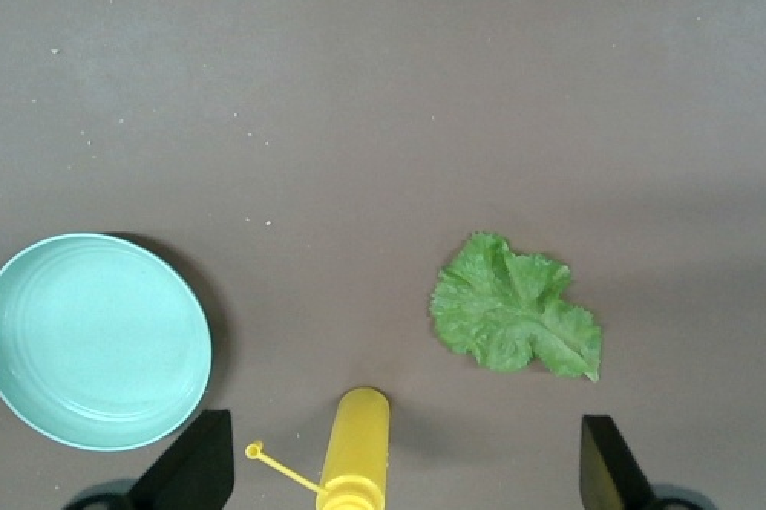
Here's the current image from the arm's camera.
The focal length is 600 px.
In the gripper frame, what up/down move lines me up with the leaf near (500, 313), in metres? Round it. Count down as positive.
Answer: 0.07
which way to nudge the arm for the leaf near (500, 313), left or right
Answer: right
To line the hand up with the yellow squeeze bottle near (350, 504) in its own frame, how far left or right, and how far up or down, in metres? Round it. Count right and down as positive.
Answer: -0.06, 0.16
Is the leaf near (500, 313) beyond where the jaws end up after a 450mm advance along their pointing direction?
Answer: No
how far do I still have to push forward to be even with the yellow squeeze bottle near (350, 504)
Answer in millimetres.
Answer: 216
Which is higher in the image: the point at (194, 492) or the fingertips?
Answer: The fingertips
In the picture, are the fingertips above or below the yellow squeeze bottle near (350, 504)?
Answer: Above
